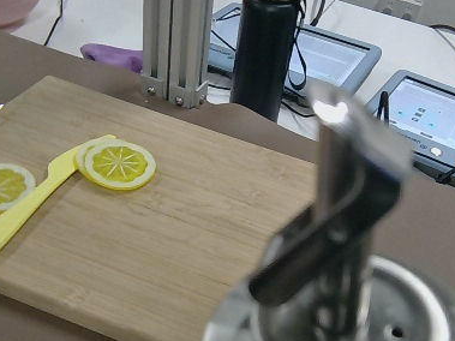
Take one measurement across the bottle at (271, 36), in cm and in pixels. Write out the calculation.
Actual size: about 6.7 cm
Edges: (239, 30), (293, 40)
Size in the image = sqrt((293 - 239)^2 + (40 - 30)^2) = 55 px
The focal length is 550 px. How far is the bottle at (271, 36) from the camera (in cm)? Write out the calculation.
Distance from the camera = focal length * actual size / size in the image = 550 * 6.7 / 55 = 67.0 cm
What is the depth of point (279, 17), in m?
0.656
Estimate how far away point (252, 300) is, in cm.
17.1
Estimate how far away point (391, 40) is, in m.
1.073
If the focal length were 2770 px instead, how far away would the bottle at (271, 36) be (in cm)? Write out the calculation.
Distance from the camera = focal length * actual size / size in the image = 2770 * 6.7 / 55 = 337.4 cm
